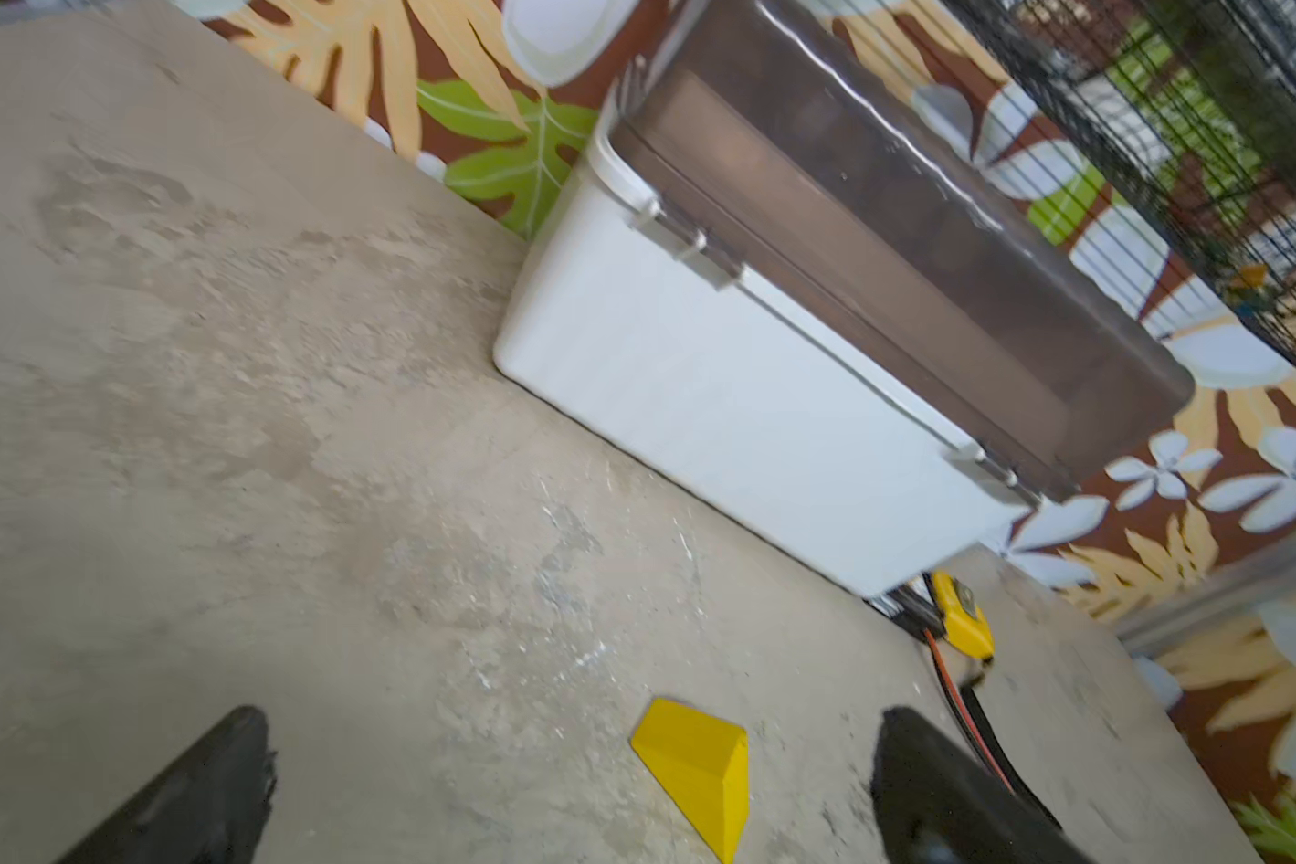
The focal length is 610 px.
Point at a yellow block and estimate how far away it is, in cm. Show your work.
Pixel: (689, 743)
Edges: (672, 798), (746, 740)
Apparent size = sqrt((746 - 672)^2 + (798 - 740)^2) = 94 px
Physical size: about 3.7 cm
Distance = focal length * physical size / apparent size = 610 * 3.7 / 94 = 24.0 cm
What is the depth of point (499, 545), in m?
0.281
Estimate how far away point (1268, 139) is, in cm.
43.6
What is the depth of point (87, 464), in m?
0.204
